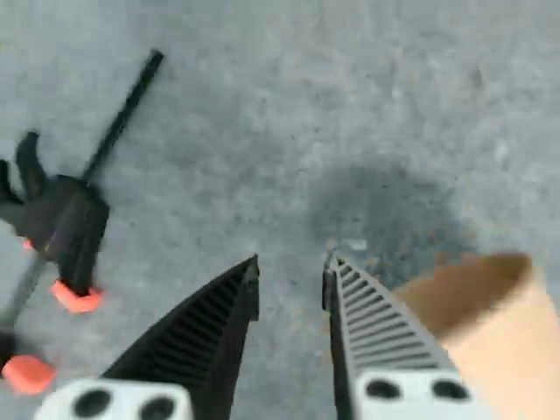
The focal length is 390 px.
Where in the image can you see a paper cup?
(478, 306)

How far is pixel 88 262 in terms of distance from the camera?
193 millimetres

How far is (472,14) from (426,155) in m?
0.058

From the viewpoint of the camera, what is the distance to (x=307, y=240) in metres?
0.169

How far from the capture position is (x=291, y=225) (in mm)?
171

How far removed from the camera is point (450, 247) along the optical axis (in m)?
0.155

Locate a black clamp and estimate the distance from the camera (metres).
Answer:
(66, 232), 0.192 metres

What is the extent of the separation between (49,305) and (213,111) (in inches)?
5.02

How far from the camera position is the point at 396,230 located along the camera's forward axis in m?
0.160

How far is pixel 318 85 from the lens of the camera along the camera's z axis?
6.74 inches

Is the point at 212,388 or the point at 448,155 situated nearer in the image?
the point at 212,388

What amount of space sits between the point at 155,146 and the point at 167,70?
0.037m

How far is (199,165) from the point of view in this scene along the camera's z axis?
184 millimetres

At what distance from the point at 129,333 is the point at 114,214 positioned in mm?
57

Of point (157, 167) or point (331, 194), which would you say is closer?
point (331, 194)

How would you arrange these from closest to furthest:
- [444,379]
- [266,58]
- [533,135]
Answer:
[444,379] < [533,135] < [266,58]

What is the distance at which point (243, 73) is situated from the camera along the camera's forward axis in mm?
181

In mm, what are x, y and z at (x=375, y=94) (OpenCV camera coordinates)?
(40, -48, 165)

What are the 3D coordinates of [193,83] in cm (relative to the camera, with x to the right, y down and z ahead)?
(-4.0, -5.9, 18.7)
